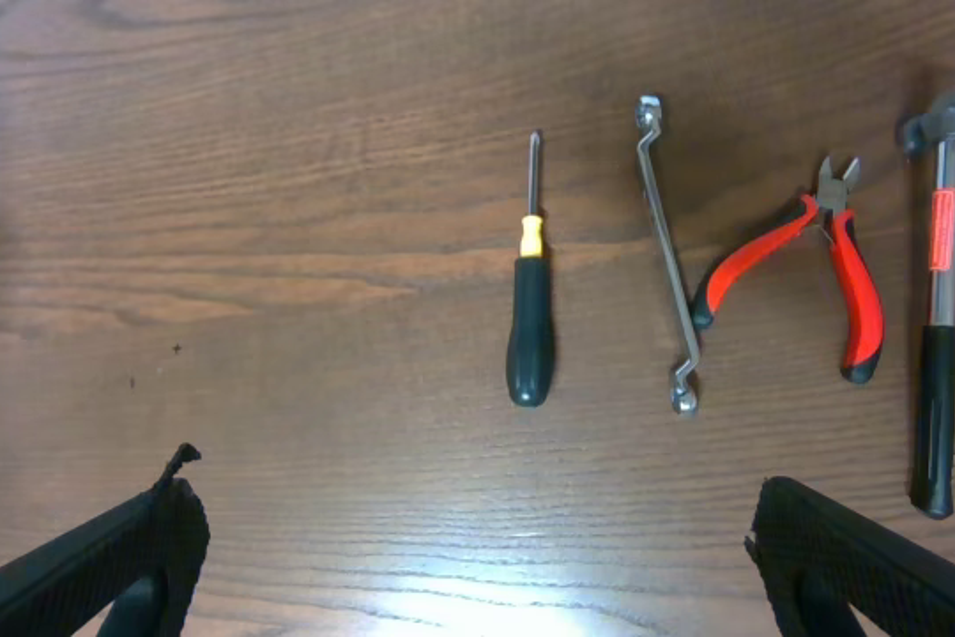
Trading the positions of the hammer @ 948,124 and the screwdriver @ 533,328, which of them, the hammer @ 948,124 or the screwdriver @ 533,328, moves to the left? the hammer
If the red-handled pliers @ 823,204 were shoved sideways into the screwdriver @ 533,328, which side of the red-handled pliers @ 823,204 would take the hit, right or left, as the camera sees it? left
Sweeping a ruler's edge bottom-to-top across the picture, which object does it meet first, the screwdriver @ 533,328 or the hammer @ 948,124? the screwdriver
